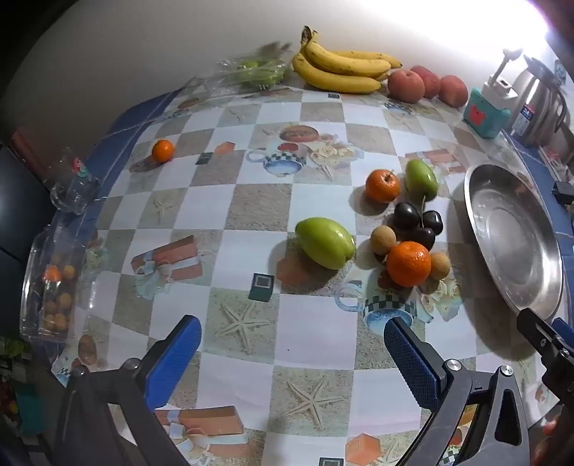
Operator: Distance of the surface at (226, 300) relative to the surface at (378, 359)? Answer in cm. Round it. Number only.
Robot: 14
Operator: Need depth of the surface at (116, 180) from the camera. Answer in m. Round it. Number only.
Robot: 0.29
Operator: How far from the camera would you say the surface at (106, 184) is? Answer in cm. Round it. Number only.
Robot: 29
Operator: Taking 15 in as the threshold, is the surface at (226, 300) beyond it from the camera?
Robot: No.
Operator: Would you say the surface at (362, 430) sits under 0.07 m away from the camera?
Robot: No.
